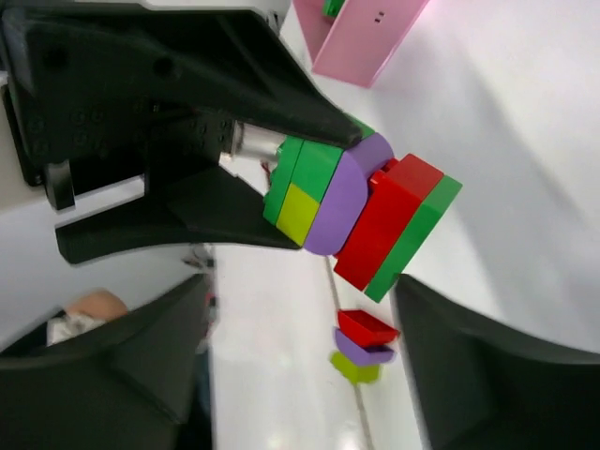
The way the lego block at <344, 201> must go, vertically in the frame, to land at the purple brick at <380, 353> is down.
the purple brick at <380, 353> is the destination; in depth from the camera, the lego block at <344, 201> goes farther
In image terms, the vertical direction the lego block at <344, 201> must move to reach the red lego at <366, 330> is down.
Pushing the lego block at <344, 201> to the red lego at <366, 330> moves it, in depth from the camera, farther
